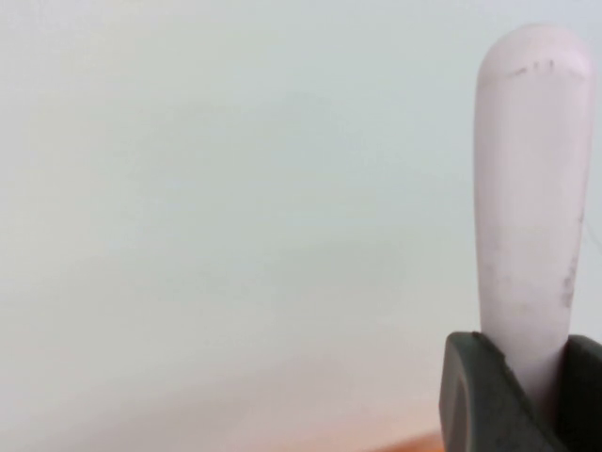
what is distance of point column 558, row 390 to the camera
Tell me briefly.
About 10.8 cm from the camera.
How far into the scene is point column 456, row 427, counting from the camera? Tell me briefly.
The camera is 9.9 cm from point column 456, row 427.
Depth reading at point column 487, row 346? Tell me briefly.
10.5 cm, roughly.
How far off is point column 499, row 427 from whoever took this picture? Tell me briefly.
The depth is 7.7 cm.
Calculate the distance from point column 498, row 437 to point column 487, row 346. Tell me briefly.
approx 3.2 cm
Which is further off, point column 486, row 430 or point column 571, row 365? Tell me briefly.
Point column 571, row 365 is deeper.
